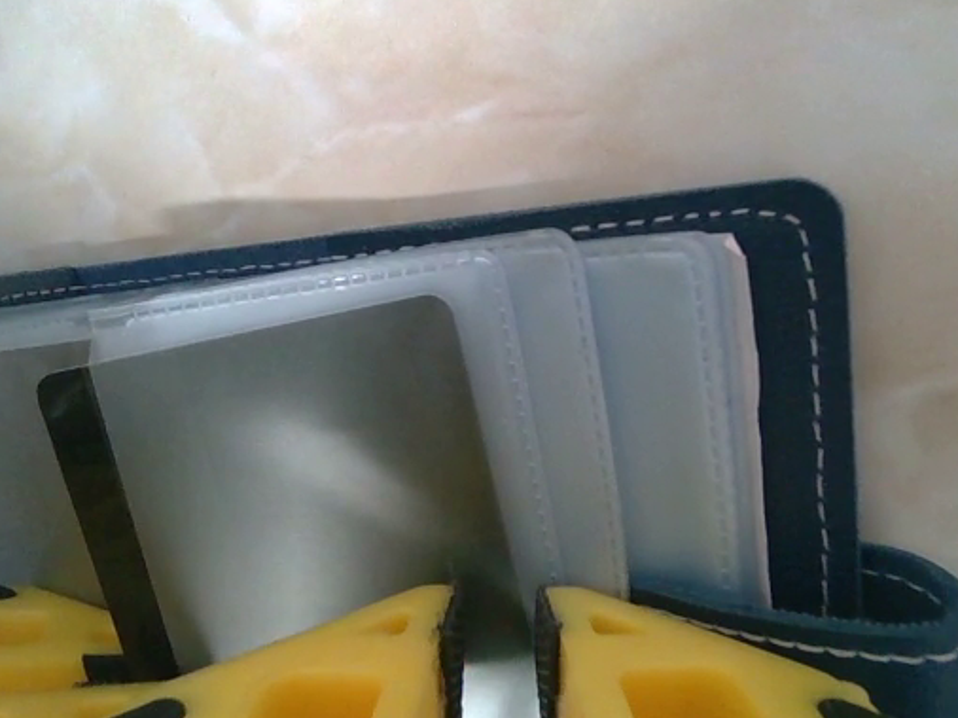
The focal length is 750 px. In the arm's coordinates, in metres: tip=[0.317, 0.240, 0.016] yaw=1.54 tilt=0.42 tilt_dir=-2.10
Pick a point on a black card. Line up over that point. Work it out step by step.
Black card: at (110, 521)
Where the gripper would land: (503, 621)
Offset right in the picture ≈ -0.062 m
Offset up in the picture ≈ 0.003 m
Picture right, in the arm's axes = (cos(yaw), sin(yaw)) = (cos(1.54), sin(1.54)) = (0.031, 1.000)
Picture up, in the arm's axes = (-sin(yaw), cos(yaw)) = (-1.000, 0.031)
Move = offset right * picture right + offset up * picture up = -0.062 * (0.031, 1.000) + 0.003 * (-1.000, 0.031) = (-0.005, -0.062) m
Target = tip + move = (0.317, 0.240) + (-0.005, -0.062) = (0.312, 0.178) m
Length of the move = sqrt((-0.005)^2 + (-0.062)^2) = 0.062 m
Lined up before moving (within 0.02 m)? 0.062 >= 0.02, so no
